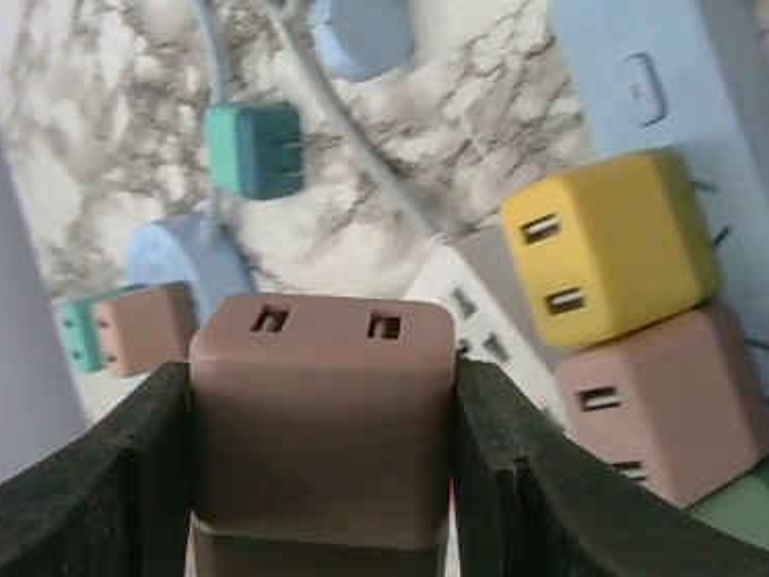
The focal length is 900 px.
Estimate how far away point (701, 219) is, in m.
0.226
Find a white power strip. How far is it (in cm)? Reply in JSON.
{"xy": [464, 279], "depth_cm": 29.8}
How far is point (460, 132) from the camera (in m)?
0.329
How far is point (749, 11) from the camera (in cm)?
23.0
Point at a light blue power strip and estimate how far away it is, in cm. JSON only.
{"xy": [652, 17], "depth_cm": 22.6}
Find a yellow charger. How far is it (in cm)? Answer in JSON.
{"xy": [605, 223], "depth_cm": 20.4}
